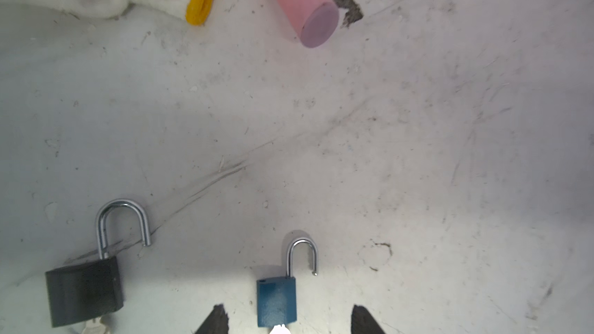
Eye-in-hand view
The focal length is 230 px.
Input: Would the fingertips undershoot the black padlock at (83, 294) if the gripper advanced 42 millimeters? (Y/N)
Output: N
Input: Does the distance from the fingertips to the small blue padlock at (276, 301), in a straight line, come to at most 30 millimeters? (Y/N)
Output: N
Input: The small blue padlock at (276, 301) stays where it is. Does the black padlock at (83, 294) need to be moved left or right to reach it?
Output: right
